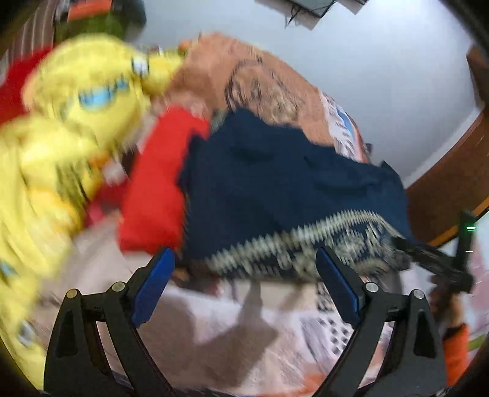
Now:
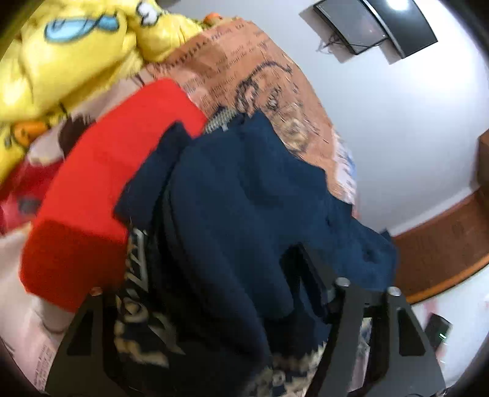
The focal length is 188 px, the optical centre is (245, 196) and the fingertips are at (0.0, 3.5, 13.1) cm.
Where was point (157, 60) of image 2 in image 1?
[160, 93]
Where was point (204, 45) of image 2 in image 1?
[189, 71]
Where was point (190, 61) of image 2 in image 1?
[184, 85]
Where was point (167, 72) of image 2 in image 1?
[169, 101]
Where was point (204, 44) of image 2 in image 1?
[188, 71]
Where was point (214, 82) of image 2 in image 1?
[206, 94]
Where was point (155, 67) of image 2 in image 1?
[161, 99]
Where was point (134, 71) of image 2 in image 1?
[147, 107]
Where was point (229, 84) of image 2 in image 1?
[218, 92]
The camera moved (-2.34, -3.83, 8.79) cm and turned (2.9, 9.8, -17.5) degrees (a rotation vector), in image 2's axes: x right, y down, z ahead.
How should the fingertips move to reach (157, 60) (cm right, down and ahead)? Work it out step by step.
Same point in image 1: (160, 93)
Lens distortion: too large to triangulate
Depth ~ 18.3 cm
Right of the camera ~ -11.8 cm
Down from the camera ~ -18.4 cm
Offset = (right, down, depth) - fingertips = (-11.8, -18.4, 18.3) - (0.0, 3.5, 13.1) = (-11.8, -21.9, 5.2) cm
If I closed now, would that point be between the fingertips? no
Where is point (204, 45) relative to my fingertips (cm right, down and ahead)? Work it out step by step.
Same point in image 1: (189, 71)
Lens distortion: too large to triangulate
Depth ~ 19.1 cm
Right of the camera ~ -5.5 cm
Down from the camera ~ -20.7 cm
Offset = (right, down, depth) - fingertips = (-5.5, -20.7, 19.1) - (0.0, 3.5, 13.1) = (-5.5, -24.2, 6.0) cm
If I closed now, would that point be between the fingertips? no
